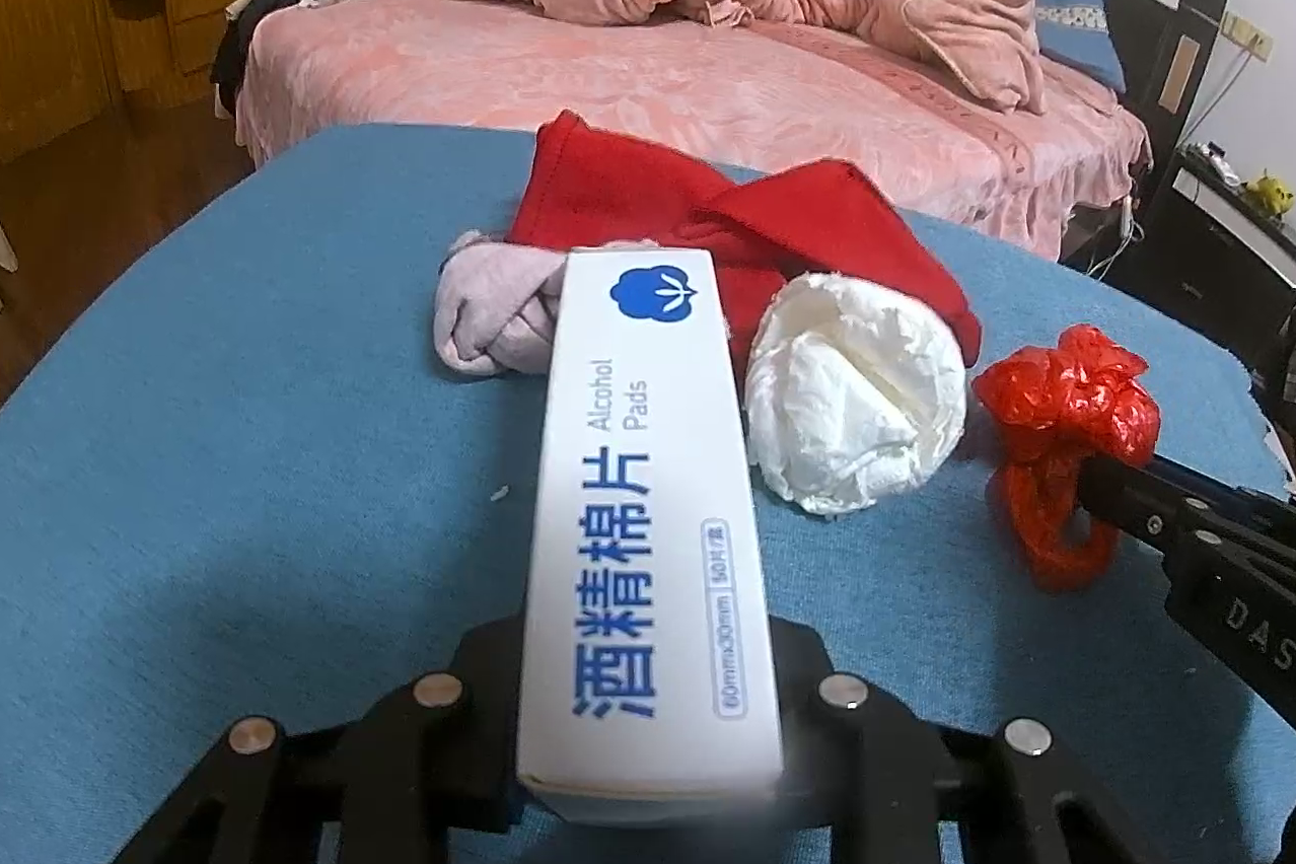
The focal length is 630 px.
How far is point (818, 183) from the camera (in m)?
0.178
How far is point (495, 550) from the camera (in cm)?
14.3
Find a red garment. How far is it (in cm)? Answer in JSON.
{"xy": [717, 219], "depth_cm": 17.4}
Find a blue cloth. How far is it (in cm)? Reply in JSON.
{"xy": [178, 520], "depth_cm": 13.5}
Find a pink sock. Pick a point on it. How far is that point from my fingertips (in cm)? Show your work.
Where the fingertips would meet: at (639, 589), depth ≈ 13.1 cm
Pink sock: at (491, 315), depth ≈ 16.0 cm
Forward = object depth − fingertip depth = 16.0 − 13.1 = 2.9 cm
Right of the fingertips ≈ -3.9 cm
Down from the fingertips ≈ -6.4 cm
Total distance = √(forward² + right² + down²) = √(2.9² + (-3.9)² + (-6.4)²) = 8.0 cm
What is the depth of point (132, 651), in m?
0.108
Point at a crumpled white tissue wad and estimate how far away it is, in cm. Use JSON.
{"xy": [851, 397], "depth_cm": 14.0}
